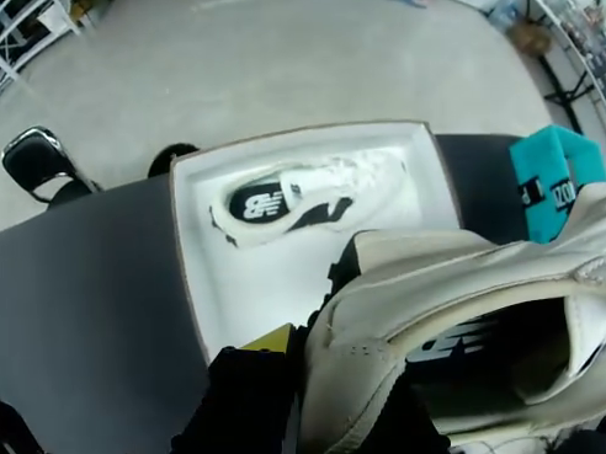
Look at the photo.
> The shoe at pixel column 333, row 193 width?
82 mm
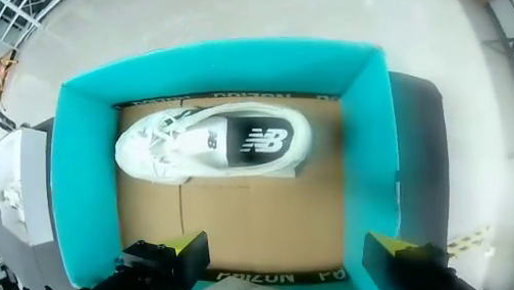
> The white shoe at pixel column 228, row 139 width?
76 mm
